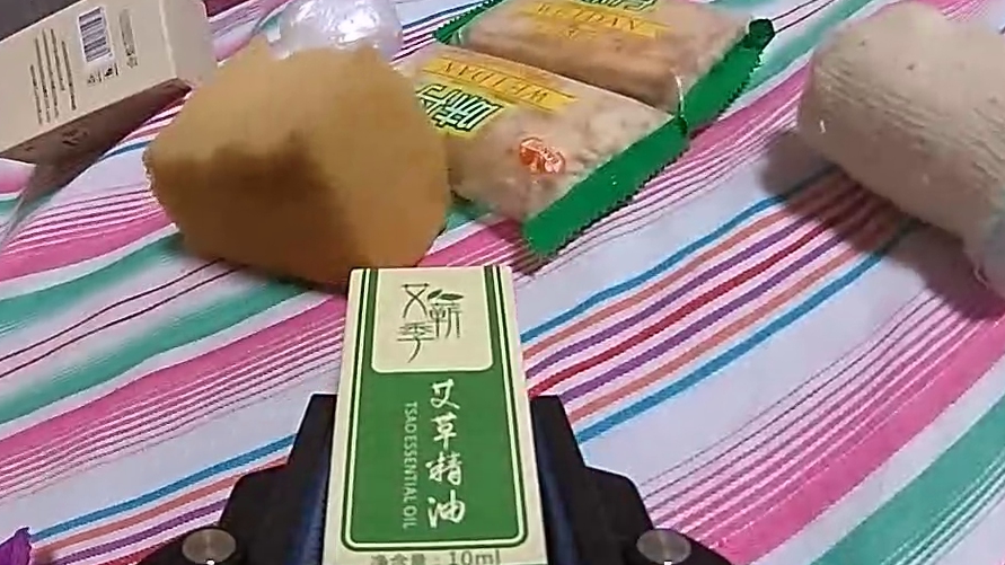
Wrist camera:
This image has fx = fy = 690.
Prompt: Hey, quick question: would the thicker yellow-ochre sponge block seen at <307, 168> be narrow enough for the gripper if the fingers open to 13 cm?
A: No
B: Yes
Response: B

Prompt: Relative to the thicker yellow-ochre sponge block seen at <307, 168>, which way is the barcode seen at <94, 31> in the photo: right or left?
A: left
B: right
Response: A

Prompt: Does the thicker yellow-ochre sponge block seen at <307, 168> need to move down or up in the image so that it reaches the barcode?
A: down
B: up
Response: B

Prompt: What depth direction, closer to the camera or farther from it, takes the thicker yellow-ochre sponge block seen at <307, 168> to the barcode?
A: closer
B: farther
Response: B

